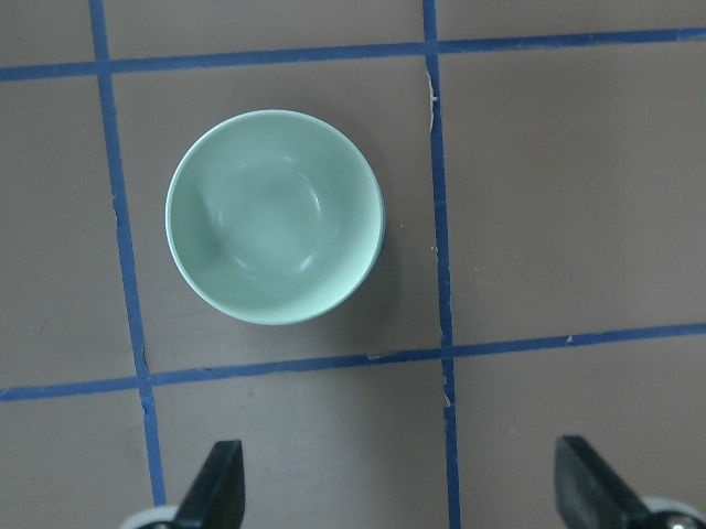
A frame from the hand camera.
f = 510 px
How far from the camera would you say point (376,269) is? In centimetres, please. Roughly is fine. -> About 41 cm
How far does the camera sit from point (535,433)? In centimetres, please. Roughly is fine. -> About 43 cm
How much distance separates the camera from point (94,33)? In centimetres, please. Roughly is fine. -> About 37 cm
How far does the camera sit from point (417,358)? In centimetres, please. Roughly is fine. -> About 42 cm
